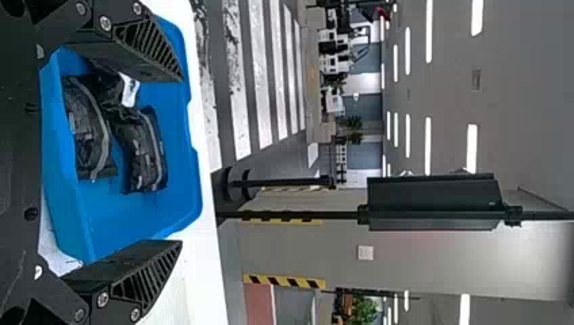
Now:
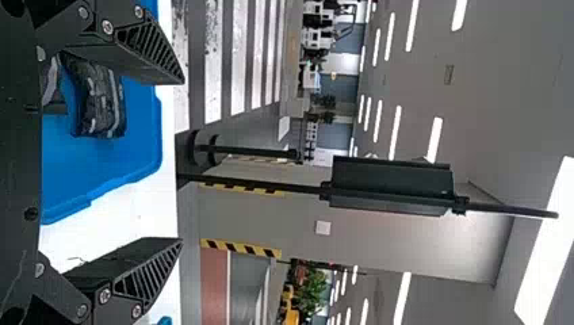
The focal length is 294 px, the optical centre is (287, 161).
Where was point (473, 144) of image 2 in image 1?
[516, 147]
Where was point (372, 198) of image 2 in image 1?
[414, 217]
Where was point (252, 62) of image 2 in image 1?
[275, 96]
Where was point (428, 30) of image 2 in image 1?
[447, 39]
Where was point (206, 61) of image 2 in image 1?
[232, 101]
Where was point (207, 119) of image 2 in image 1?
[238, 156]
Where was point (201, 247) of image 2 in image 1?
[243, 282]
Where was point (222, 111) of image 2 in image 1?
[252, 146]
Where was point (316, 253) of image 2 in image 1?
[361, 281]
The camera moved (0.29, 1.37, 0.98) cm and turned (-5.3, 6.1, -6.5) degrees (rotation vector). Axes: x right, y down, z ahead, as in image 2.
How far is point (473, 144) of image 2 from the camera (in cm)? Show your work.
In image 1: (516, 147)
Lens distortion: small
With the camera's turn undone = (516, 147) rotated by (5.3, -6.1, 6.5) degrees = (472, 144)
Parallax in x = 472 − 473 = -1 px, too small to triangulate
Depth by eye ≈ 320.0 cm
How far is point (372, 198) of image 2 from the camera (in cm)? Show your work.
In image 1: (414, 217)
Lens distortion: small
With the camera's turn undone = (414, 217) rotated by (5.3, -6.1, 6.5) degrees = (372, 199)
Parallax in y = 199 − 198 = 1 px, too small to triangulate
Depth by eye ≈ 173.6 cm
